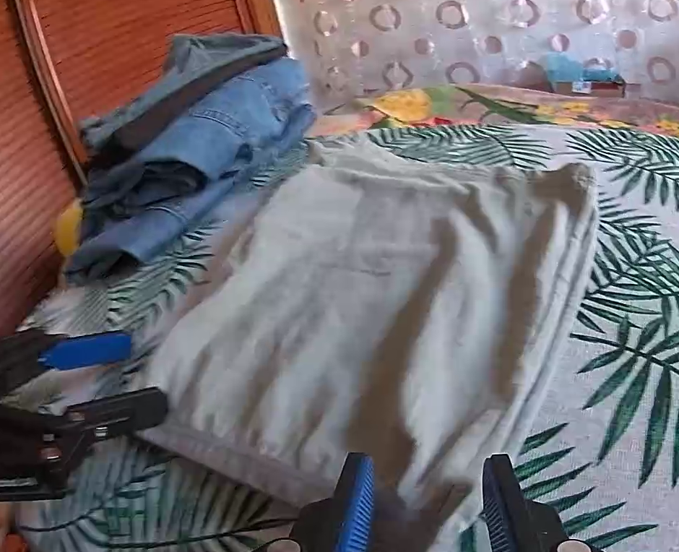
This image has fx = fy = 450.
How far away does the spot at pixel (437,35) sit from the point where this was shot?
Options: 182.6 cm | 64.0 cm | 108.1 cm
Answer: 182.6 cm
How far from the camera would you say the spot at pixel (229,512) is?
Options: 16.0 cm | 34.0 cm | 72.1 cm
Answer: 16.0 cm
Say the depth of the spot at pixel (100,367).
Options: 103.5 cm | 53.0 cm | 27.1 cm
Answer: 27.1 cm
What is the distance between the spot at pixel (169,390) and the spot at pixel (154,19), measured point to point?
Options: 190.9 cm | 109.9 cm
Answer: 109.9 cm
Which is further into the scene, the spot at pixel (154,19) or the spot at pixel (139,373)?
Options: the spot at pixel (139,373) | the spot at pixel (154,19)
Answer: the spot at pixel (154,19)
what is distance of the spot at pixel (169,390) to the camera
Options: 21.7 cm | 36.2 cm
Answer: 21.7 cm
